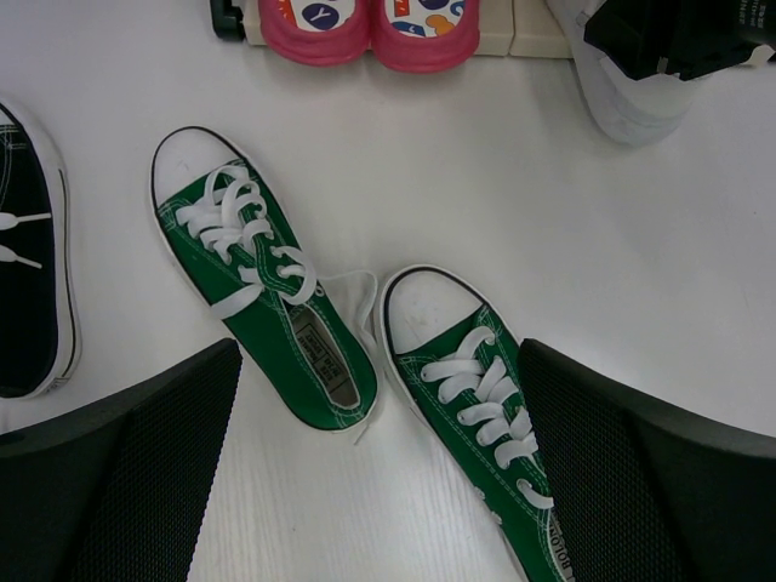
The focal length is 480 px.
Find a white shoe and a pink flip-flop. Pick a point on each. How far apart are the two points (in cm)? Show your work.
White shoe: pixel (637, 112), depth ≈ 35.5 cm
Pink flip-flop: pixel (319, 33), depth ≈ 34.2 cm
Difference in the image plane ≈ 24.3 cm
Depth difference = 35.5 − 34.2 = 1.3 cm
Straight-line distance = √(difference in the image plane² + depth difference²) = √(24.3² + 1.3²) = 24.3 cm
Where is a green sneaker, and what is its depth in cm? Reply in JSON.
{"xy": [227, 233], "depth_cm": 30.4}
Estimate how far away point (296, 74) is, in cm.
41.1
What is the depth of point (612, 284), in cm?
37.2
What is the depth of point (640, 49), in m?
0.278
